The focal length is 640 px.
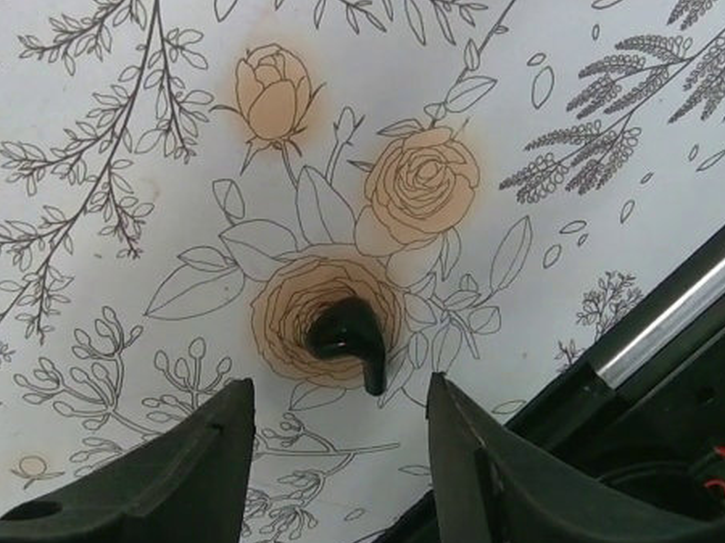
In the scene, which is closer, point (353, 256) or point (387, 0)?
point (387, 0)

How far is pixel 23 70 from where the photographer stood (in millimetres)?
126

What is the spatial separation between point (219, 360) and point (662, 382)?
0.417 ft

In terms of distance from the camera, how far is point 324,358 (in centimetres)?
16.2

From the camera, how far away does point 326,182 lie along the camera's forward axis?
14.6 centimetres

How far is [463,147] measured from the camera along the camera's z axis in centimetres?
14.8

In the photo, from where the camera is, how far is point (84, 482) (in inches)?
3.32

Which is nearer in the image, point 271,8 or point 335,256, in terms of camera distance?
point 271,8

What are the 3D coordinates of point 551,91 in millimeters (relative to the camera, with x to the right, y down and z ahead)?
(42, -40, 146)

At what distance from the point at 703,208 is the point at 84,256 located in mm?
153

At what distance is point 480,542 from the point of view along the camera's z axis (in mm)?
98

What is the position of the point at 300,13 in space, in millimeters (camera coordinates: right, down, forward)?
(-13, -52, 131)

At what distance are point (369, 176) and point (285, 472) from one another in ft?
0.29

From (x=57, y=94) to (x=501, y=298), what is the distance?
11.4cm

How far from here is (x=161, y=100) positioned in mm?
133

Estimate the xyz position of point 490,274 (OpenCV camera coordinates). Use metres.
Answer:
(0.033, 0.001, 0.163)

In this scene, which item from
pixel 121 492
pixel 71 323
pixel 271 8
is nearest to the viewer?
pixel 121 492

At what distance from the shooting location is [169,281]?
0.15m

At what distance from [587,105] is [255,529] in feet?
0.49

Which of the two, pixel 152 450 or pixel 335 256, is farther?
pixel 335 256

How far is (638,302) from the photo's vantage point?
174 millimetres

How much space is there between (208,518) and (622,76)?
12.8cm

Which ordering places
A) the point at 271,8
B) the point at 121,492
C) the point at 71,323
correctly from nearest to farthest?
the point at 121,492 → the point at 271,8 → the point at 71,323
